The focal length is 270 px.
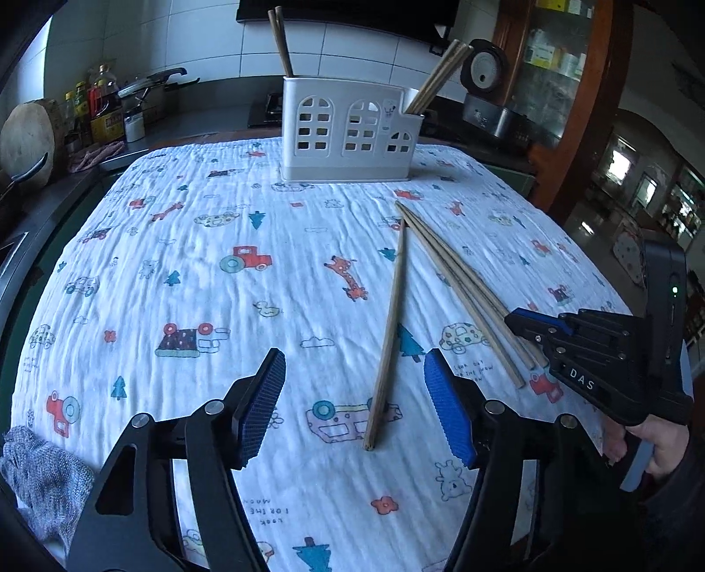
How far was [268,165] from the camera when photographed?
1.229ft

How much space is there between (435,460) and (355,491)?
50 mm

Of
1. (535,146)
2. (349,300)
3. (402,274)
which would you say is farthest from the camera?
(535,146)

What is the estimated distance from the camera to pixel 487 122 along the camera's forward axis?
86.4 centimetres

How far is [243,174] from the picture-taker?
1.132 feet

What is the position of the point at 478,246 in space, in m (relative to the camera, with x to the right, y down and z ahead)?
(0.144, -0.045, 0.293)

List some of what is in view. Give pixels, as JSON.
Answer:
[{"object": "grey cloth", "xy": [39, 479]}]

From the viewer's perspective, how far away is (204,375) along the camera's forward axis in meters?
0.15

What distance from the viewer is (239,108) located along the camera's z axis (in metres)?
0.79

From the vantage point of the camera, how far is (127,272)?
0.618 ft

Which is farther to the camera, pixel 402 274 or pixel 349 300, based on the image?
pixel 402 274

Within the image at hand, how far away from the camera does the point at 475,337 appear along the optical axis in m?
0.20

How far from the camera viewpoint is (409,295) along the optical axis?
0.22 metres

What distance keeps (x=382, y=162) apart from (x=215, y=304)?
0.960 feet

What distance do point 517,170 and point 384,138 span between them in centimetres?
86.3

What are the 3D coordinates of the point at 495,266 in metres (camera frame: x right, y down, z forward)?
(0.154, -0.020, 0.271)

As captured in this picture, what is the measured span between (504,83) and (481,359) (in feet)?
4.75

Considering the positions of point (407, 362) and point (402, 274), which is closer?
point (407, 362)
